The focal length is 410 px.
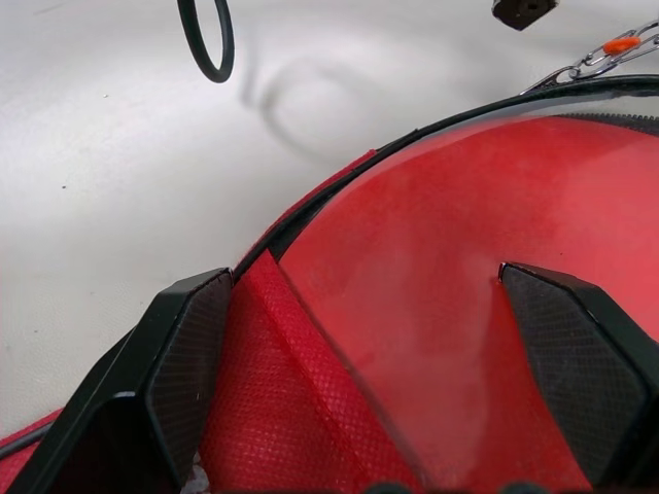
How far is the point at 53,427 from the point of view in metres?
0.06

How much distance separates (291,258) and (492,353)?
0.05 m

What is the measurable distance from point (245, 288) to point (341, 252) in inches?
1.04

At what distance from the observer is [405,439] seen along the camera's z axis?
8.3cm

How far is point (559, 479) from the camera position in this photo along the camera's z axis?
0.08 meters

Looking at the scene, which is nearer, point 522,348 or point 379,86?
point 522,348

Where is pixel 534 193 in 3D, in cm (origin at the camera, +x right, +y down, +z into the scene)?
(5.9, -1.5, 11.4)

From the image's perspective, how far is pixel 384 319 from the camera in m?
0.10

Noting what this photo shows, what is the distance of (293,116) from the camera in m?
0.16

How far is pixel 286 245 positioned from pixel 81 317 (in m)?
0.06

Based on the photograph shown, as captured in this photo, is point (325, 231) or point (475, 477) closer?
point (475, 477)

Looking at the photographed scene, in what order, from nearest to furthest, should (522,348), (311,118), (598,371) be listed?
(598,371), (522,348), (311,118)

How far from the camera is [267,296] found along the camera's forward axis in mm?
99

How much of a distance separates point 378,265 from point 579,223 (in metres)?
0.06

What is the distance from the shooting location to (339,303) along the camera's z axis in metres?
0.10

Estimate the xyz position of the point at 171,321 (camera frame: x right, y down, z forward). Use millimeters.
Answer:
(-26, 13, 69)

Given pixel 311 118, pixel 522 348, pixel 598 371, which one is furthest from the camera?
pixel 311 118

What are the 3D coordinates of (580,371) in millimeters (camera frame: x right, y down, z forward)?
(45, 22, 71)

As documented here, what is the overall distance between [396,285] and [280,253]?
0.03m

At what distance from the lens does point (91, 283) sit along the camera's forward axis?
116 mm

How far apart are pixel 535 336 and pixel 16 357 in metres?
0.12

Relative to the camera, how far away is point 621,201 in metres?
0.11

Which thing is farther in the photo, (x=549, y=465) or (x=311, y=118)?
(x=311, y=118)
